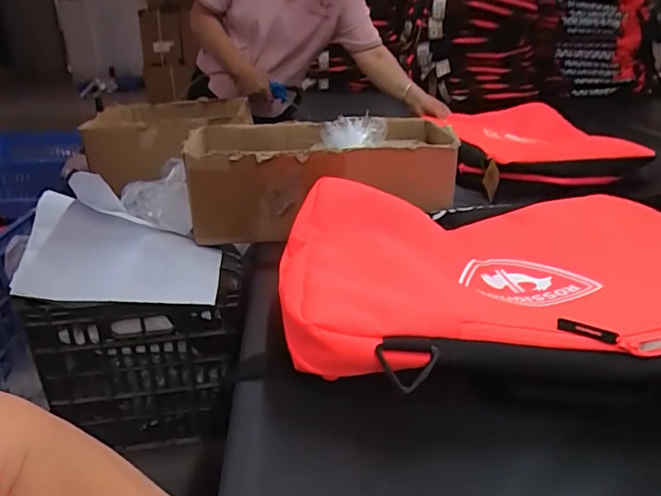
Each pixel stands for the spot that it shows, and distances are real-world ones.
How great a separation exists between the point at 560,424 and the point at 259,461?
0.839 ft

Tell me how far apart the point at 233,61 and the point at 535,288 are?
114.0cm

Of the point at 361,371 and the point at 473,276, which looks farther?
the point at 473,276

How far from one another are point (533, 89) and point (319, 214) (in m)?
1.829

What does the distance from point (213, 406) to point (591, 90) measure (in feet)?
6.739

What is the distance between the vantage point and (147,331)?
0.763 m

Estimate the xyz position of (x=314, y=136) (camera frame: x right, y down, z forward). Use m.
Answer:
(-0.028, -0.195, 0.907)

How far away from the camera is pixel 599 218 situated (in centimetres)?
70.3

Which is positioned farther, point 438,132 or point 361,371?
point 438,132

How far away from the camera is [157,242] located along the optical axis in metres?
0.776

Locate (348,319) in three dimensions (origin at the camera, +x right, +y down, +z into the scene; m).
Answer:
(0.015, 0.062, 0.447)

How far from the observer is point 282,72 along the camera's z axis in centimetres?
166.0

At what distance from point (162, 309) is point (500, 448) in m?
0.505

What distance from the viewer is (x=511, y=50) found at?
81.42 inches

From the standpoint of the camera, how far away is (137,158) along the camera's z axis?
1.166 metres

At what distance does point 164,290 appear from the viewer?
737 millimetres

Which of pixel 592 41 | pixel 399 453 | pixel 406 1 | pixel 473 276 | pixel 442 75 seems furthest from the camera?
pixel 406 1

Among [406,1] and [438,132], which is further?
[406,1]

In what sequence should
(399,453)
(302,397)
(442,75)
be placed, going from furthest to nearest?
(442,75)
(302,397)
(399,453)

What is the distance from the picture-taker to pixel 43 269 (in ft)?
2.444

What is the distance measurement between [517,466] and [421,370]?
0.106 m

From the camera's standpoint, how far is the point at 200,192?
0.760m

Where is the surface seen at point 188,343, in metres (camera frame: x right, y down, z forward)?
(-0.218, 0.147, 0.793)
